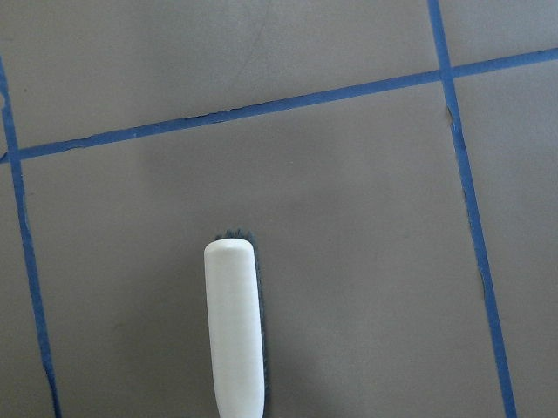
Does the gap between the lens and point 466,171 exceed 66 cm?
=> No.
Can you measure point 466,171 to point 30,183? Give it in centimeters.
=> 40.0 cm.
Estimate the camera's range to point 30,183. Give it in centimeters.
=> 37.2 cm.
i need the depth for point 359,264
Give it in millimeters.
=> 365 mm.
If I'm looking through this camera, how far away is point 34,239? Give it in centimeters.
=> 37.2 cm.
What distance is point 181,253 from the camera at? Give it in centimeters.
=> 36.9 cm.
